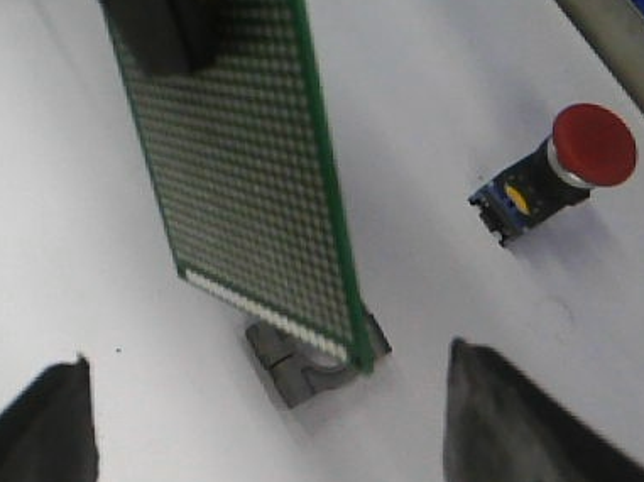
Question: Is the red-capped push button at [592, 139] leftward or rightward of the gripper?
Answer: right

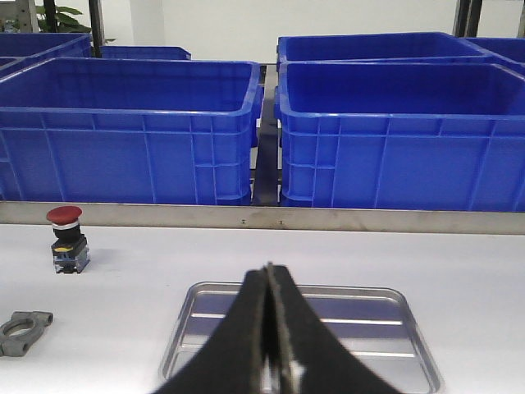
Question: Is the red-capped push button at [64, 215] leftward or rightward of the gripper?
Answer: left

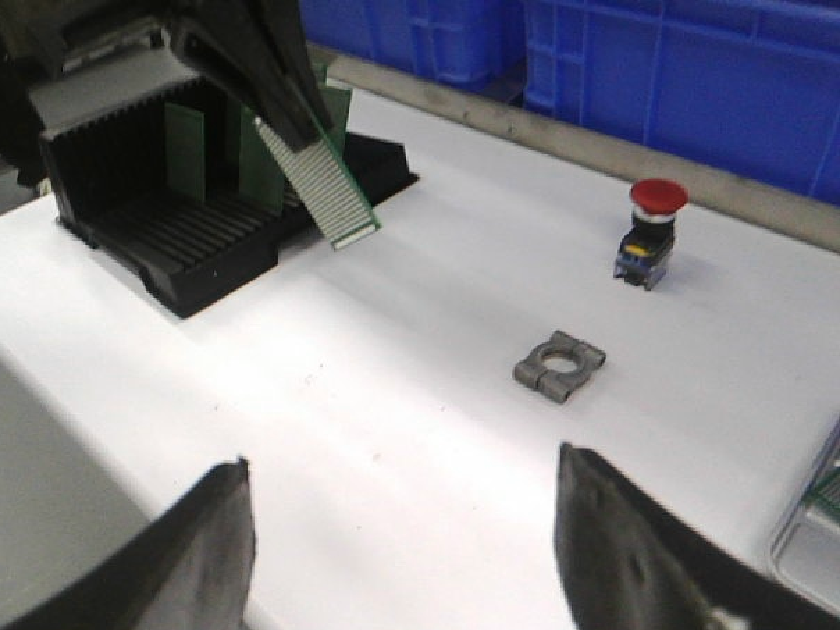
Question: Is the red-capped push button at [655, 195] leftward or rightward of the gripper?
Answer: right

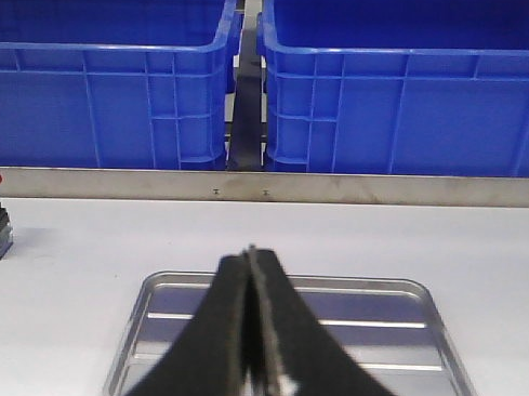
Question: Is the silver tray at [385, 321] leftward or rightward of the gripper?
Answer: right

